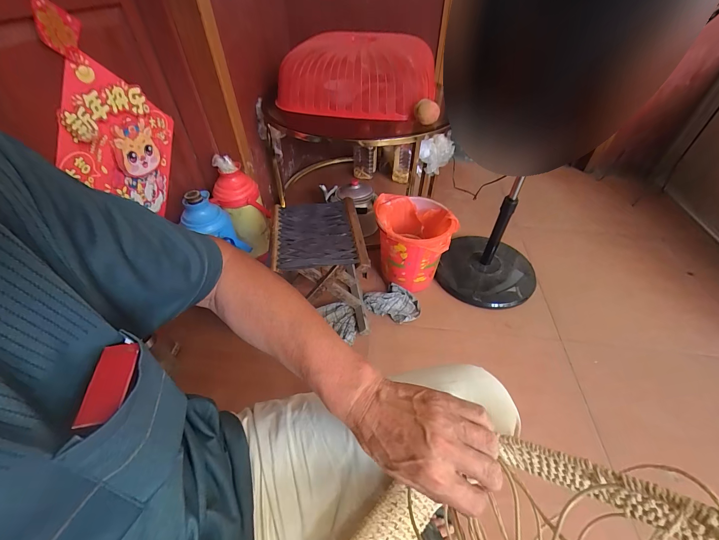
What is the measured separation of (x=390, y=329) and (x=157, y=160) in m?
0.83

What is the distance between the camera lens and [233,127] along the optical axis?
96.5 cm

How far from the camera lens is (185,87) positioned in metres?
0.86

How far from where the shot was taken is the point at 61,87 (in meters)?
0.61

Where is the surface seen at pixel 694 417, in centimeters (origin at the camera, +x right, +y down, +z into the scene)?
(85.5, 37.6, 79.7)

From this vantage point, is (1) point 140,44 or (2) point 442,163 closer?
(1) point 140,44

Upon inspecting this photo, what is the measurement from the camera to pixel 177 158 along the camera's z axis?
0.96 meters

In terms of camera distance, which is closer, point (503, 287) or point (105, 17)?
point (105, 17)

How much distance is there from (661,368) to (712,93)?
4.632 ft

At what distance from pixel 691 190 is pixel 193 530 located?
6.952 ft

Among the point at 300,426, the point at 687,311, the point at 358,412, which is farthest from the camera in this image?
the point at 687,311

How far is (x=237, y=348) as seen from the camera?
0.93 metres

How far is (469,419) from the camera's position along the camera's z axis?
288mm

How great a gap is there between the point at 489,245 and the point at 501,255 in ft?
0.49

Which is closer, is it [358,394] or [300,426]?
[358,394]

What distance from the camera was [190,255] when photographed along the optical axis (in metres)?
0.31

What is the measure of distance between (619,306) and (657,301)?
0.15m

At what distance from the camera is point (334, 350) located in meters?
0.34

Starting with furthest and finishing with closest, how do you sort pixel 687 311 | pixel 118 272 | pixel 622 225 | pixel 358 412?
pixel 622 225
pixel 687 311
pixel 358 412
pixel 118 272

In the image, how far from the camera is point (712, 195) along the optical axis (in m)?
1.37

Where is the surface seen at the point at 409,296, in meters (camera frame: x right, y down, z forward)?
(0.173, 0.091, 1.071)

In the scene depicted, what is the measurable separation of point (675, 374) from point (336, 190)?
1.24 m

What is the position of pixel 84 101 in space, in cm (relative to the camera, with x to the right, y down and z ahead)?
(-56.7, -34.7, 64.4)
